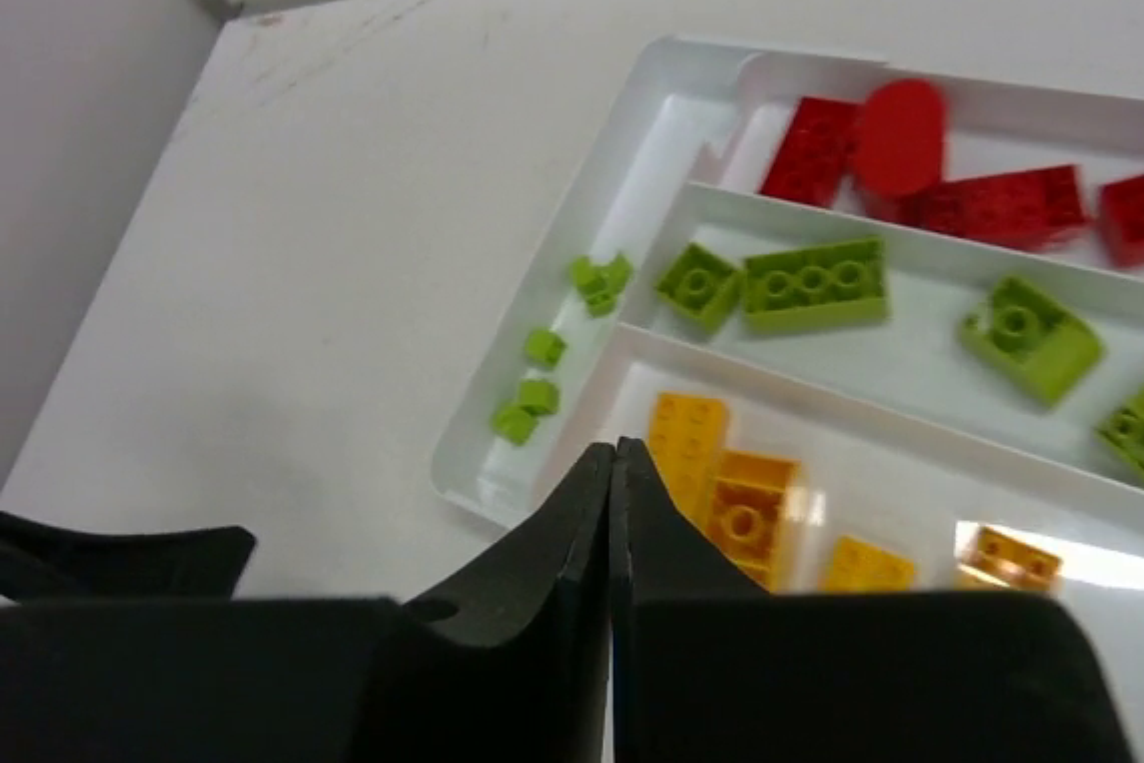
Prompt: How wide is the small lime green lego at (1016, 331) from the gripper's point of view?
Response: around 0.05 m

Prompt: How far off is the white tray at (924, 449) from whoever took this picture?
Response: around 0.32 m

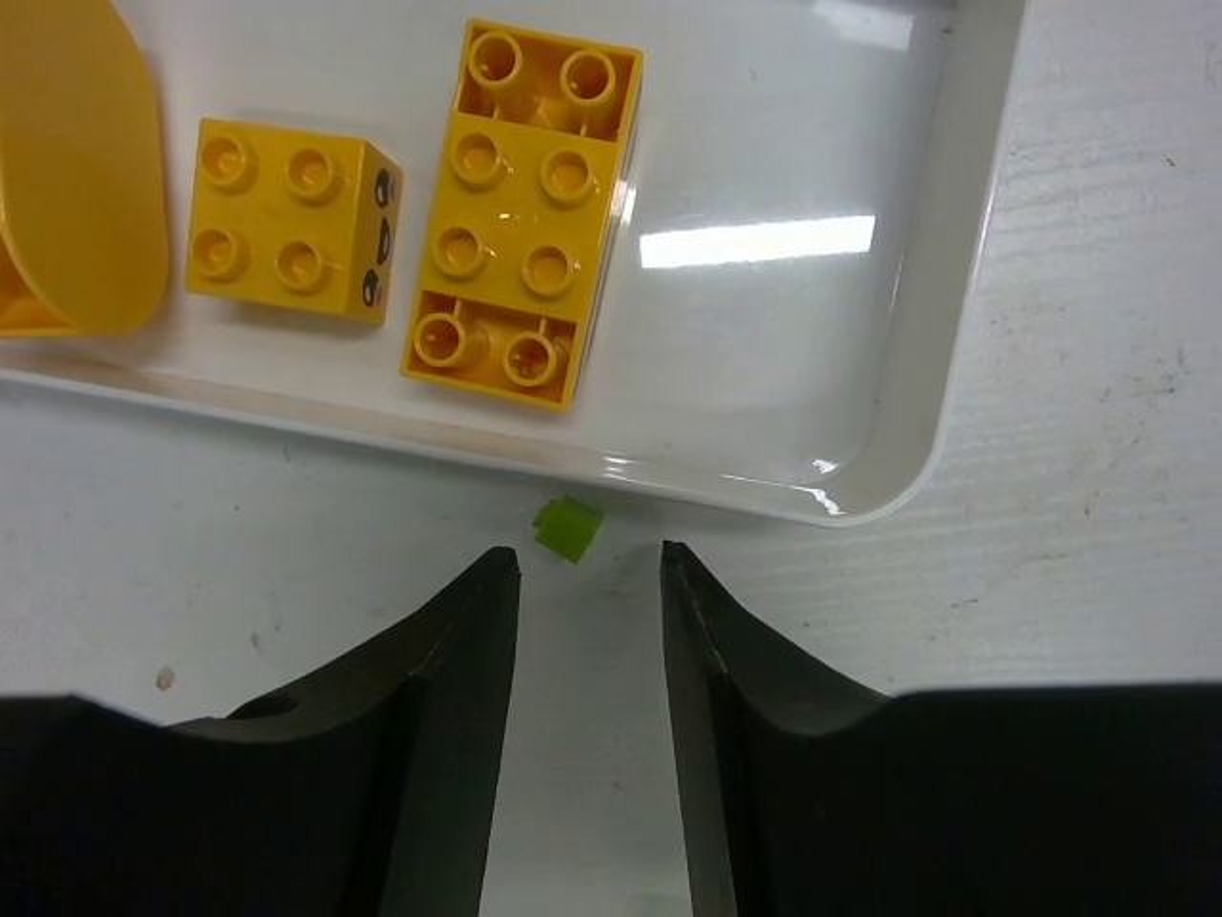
Prompt: How far off is the yellow lego at (527, 199) from whoever took this picture?
Response: around 0.13 m

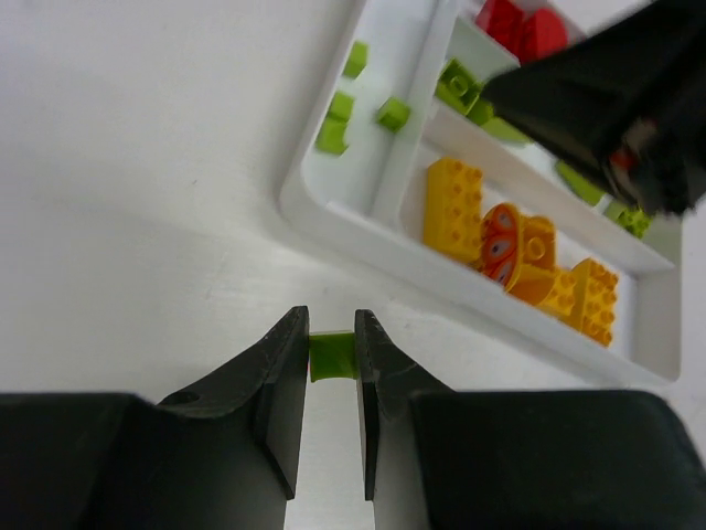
Prompt: How far off is the smooth white tray at (356, 201) from whoever took this picture?
Response: around 0.27 m

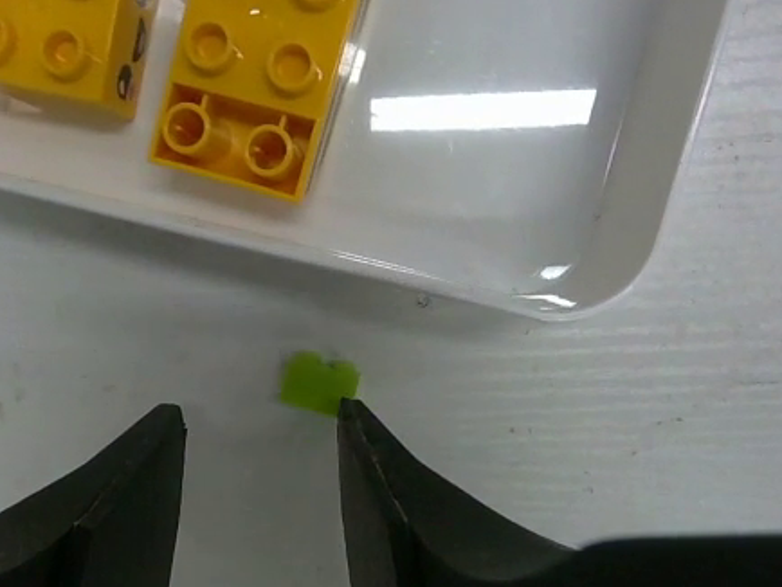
Prompt: How far off is the yellow lego at (62, 0) from whoever took this picture?
Response: around 0.14 m

